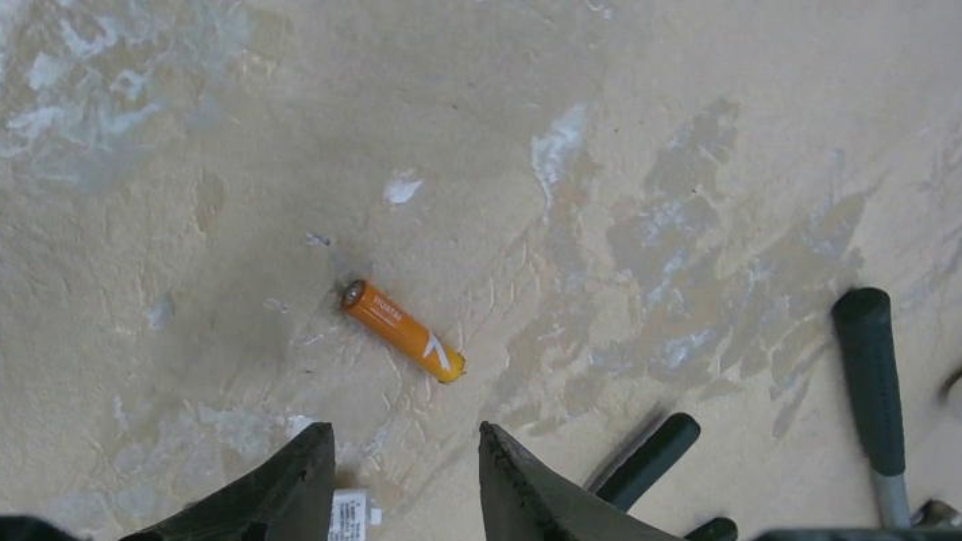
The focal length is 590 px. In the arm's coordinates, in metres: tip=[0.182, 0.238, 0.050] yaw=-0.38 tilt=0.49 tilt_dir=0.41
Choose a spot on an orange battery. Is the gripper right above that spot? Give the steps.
Orange battery: pixel (366, 304)
Spot straight below the gripper: (366, 369)
Error right in the picture: about -0.001 m
Error up in the picture: about 0.025 m
Picture right, in the arm's axes = (cos(yaw), sin(yaw)) = (cos(-0.38), sin(-0.38)) = (0.929, -0.371)
Picture up, in the arm's axes = (-sin(yaw), cos(yaw)) = (0.371, 0.929)
Move = error right * picture right + error up * picture up = -0.001 * (0.929, -0.371) + 0.025 * (0.371, 0.929) = (0.008, 0.024) m
New position = tip + move = (0.182, 0.238) + (0.008, 0.024) = (0.190, 0.262) m
Distance to move = sqrt(0.008^2 + 0.024^2) = 0.025 m
Lined up (within 0.02 m)? 0.025 >= 0.02, so no
